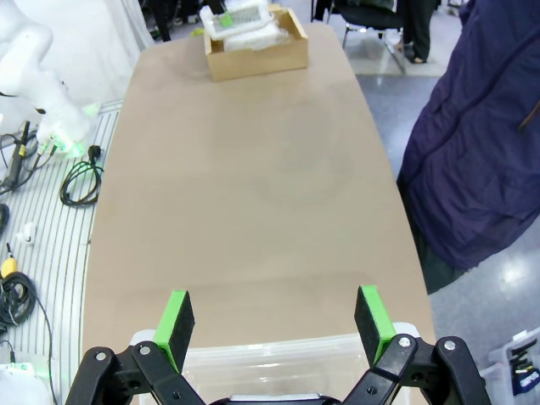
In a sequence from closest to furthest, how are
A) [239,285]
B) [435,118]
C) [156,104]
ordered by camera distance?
[239,285] → [435,118] → [156,104]

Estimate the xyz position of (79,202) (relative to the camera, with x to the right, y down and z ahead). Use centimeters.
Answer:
(-51.6, -0.2, 72.8)

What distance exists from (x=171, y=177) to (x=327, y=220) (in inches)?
12.29

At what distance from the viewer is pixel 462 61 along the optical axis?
429mm

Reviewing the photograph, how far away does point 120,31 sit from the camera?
1.57 metres

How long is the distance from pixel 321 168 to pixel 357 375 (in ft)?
1.22

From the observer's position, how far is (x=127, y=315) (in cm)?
46.2

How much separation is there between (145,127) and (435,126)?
63.2cm

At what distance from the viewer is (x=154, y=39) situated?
93.10 inches

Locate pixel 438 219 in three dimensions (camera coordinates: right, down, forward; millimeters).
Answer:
(343, 33, 565)

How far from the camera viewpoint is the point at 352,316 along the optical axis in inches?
17.43

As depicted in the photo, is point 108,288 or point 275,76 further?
point 275,76

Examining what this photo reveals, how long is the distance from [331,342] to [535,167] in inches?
15.95

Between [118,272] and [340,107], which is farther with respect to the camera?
[340,107]

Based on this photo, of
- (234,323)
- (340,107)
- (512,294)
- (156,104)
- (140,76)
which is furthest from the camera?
(512,294)

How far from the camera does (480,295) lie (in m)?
1.28

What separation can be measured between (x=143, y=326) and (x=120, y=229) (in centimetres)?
19.4

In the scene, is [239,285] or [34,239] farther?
[34,239]

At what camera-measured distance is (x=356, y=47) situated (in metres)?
2.27

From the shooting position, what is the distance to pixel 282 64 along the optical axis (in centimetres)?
71.0

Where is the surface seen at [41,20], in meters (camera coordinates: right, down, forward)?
(-1.374, -1.103, 1.244)

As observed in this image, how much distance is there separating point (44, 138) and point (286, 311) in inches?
34.68

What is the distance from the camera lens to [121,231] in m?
0.54
